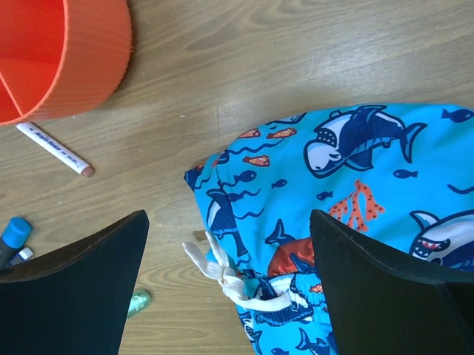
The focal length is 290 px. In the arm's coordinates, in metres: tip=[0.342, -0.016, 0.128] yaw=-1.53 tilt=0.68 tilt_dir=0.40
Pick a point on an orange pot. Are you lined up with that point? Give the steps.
Orange pot: pixel (64, 48)
Spot straight below the gripper: (258, 181)
Error right in the image ≈ -0.107 m
Error up in the image ≈ 0.091 m
Image right, in the arm's axes = (cos(yaw), sin(yaw)) = (cos(-1.53), sin(-1.53)) = (0.041, -0.999)
Image up, in the arm's axes = (-sin(yaw), cos(yaw)) = (0.999, 0.041)
Move = error right × image right + error up × image up = -0.107 × (0.041, -0.999) + 0.091 × (0.999, 0.041) = (0.087, 0.111) m
New position = tip + move = (0.342, -0.016) + (0.087, 0.111) = (0.429, 0.095) m
Distance to move = √(0.087² + 0.111²) = 0.141 m
Lined up (within 0.02 m)? 0.141 ≥ 0.02, so no
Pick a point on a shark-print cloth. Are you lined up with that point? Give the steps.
Shark-print cloth: pixel (387, 168)
Spot straight below the gripper: (258, 181)
Error right in the image ≈ 0.088 m
Error up in the image ≈ 0.014 m
Image right, in the arm's axes = (cos(yaw), sin(yaw)) = (cos(-1.53), sin(-1.53)) = (0.041, -0.999)
Image up, in the arm's axes = (-sin(yaw), cos(yaw)) = (0.999, 0.041)
Move = error right × image right + error up × image up = 0.088 × (0.041, -0.999) + 0.014 × (0.999, 0.041) = (0.018, -0.087) m
New position = tip + move = (0.342, -0.016) + (0.018, -0.087) = (0.360, -0.103) m
Distance to move = √(0.018² + (-0.087)²) = 0.089 m
Lined up (within 0.02 m)? 0.089 ≥ 0.02, so no
